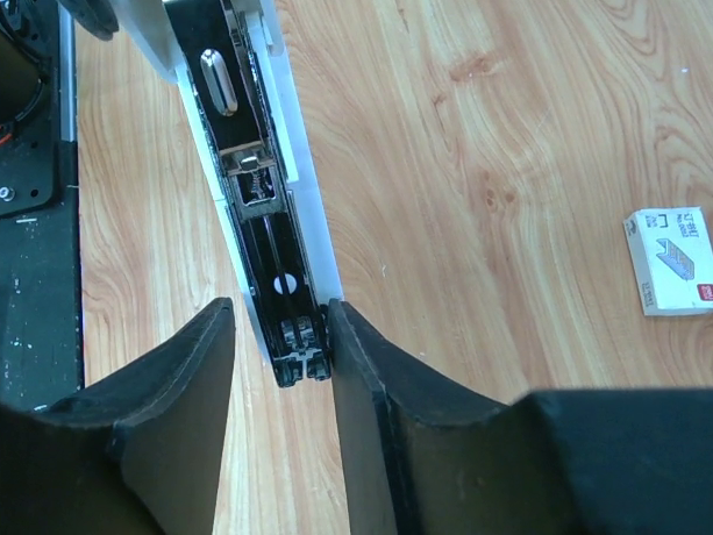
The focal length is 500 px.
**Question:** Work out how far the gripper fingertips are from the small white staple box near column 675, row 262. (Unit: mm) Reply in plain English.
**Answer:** Distance is 226 millimetres.

